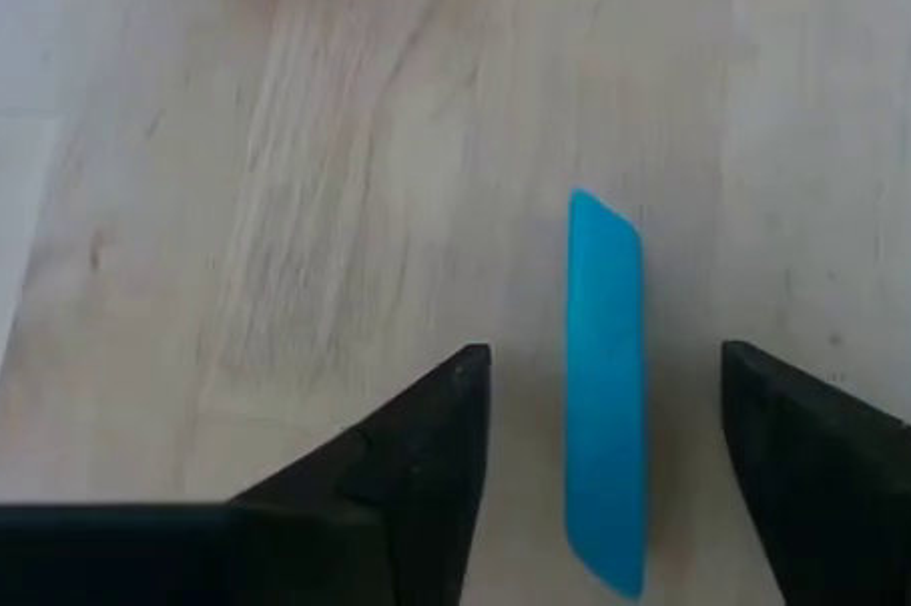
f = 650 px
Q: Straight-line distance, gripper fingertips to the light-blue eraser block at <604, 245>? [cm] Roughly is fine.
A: 2
